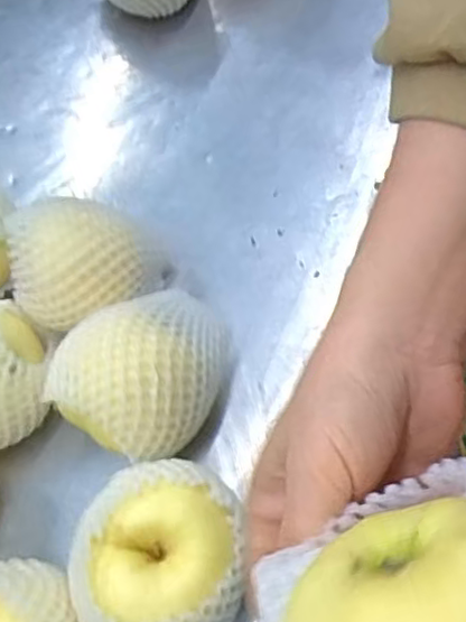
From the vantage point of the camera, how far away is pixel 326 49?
0.58m

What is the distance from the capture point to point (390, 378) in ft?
0.83

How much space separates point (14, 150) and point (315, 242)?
24.8 centimetres

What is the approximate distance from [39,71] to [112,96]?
0.07 meters

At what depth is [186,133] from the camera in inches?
22.14

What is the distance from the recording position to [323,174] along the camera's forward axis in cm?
54.0

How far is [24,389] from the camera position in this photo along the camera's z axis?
43.6 cm

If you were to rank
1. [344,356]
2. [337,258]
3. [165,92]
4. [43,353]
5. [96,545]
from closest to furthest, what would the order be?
[344,356] → [96,545] → [43,353] → [337,258] → [165,92]

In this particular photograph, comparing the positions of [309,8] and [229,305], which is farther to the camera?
[309,8]

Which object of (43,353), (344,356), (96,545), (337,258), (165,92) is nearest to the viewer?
(344,356)

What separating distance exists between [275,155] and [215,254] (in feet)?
0.30

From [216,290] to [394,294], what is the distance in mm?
263

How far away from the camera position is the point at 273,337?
1.623ft

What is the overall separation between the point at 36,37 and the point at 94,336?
0.32m

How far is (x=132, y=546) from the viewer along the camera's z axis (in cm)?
37.7

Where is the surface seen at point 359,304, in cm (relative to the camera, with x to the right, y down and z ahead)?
(4.5, -0.3, 26.2)

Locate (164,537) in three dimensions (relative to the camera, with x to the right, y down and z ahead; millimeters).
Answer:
(-34, 112, 378)

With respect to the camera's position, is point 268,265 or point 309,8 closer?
point 268,265

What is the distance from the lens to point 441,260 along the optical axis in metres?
0.27

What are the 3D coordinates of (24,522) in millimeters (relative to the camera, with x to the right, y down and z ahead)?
(-130, 131, 474)

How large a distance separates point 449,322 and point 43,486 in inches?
12.22

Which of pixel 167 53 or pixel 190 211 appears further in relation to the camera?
pixel 167 53

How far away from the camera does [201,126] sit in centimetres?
56.4
